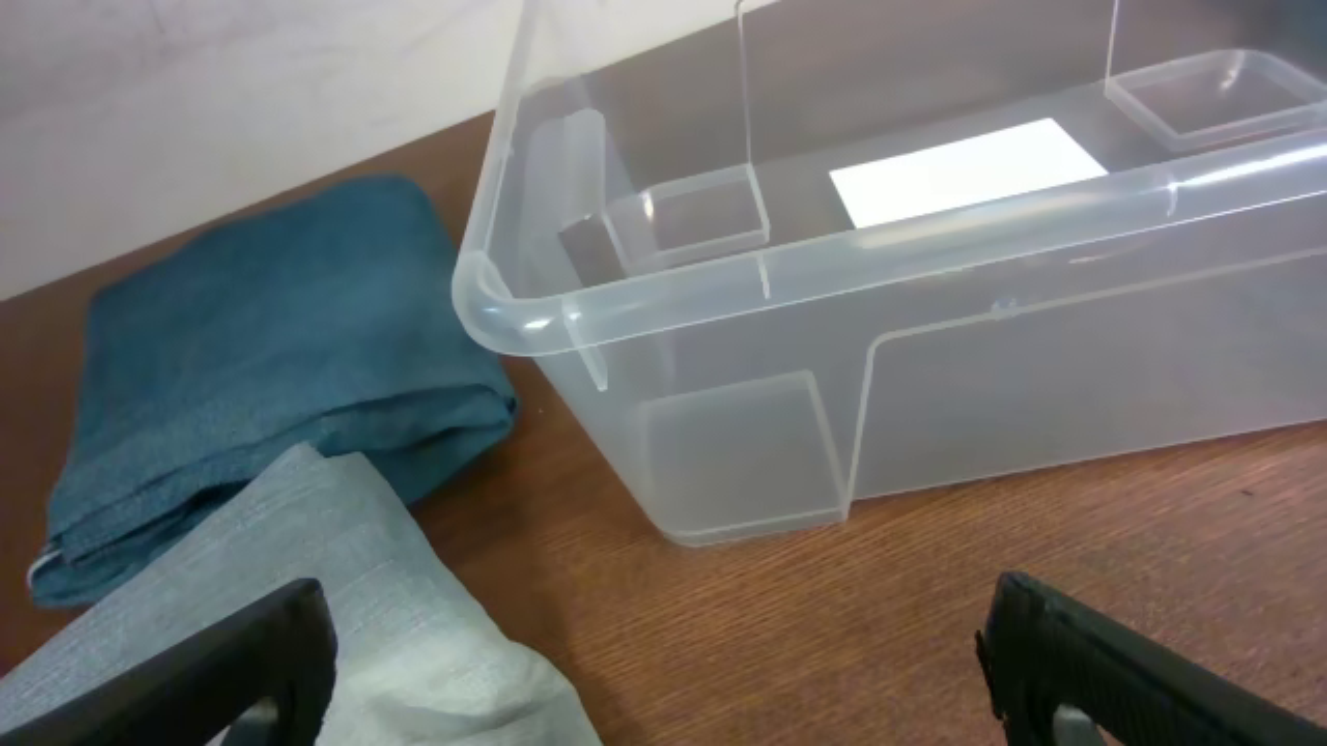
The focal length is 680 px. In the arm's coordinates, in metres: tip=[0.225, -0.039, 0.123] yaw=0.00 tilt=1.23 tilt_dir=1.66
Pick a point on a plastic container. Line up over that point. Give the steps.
Plastic container: at (826, 332)
Going straight down, the gripper lands: below the picture
Error right in the picture: about 0.034 m
Error up in the picture: about 0.084 m
Picture right, in the arm's axes = (cos(yaw), sin(yaw)) = (cos(0.00), sin(0.00)) = (1.000, 0.000)
Picture up, in the arm's axes = (-sin(yaw), cos(yaw)) = (0.000, 1.000)
Move = error right * picture right + error up * picture up = 0.034 * (1.000, 0.000) + 0.084 * (0.000, 1.000) = (0.034, 0.084) m
Goal = tip + move = (0.225, -0.039) + (0.034, 0.084) = (0.259, 0.045) m
Length of the move = sqrt(0.034^2 + 0.084^2) = 0.091 m
Already lined up (within 0.02 m)? 0.091 >= 0.02, so no
